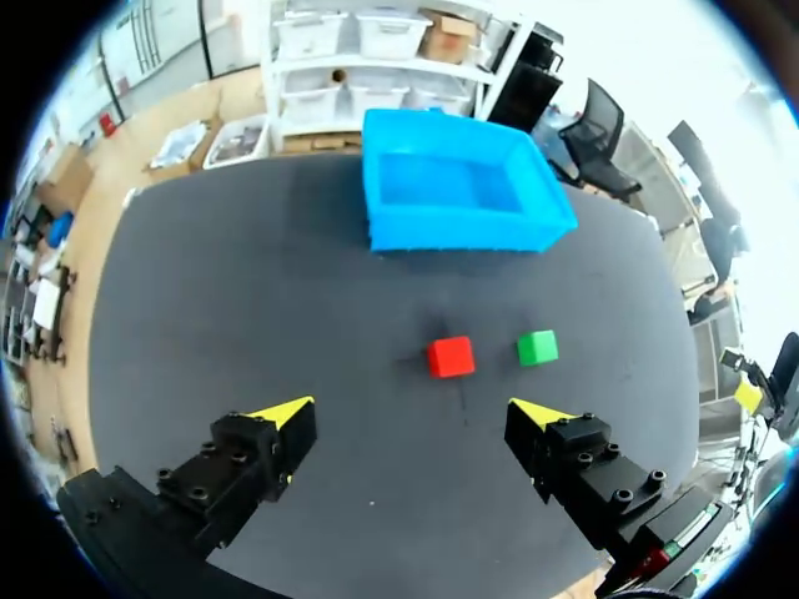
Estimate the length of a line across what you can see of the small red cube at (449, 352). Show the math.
Physical size ≈ 3.2 cm
Edge pixels: (447, 338), (454, 376)
Apparent size = √((454 − 447)² + (376 − 338)²) = 39 px
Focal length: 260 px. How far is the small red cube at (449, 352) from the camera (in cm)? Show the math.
Depth = focal length × physical size ÷ apparent size = 260 × 3.2 ÷ 39 = 21.3 cm
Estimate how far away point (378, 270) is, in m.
0.256
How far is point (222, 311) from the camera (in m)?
0.208
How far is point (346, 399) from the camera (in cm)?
21.0
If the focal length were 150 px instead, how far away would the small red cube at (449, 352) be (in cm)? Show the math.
Depth = focal length × physical size ÷ apparent size = 150 × 3.2 ÷ 39 = 12.3 cm
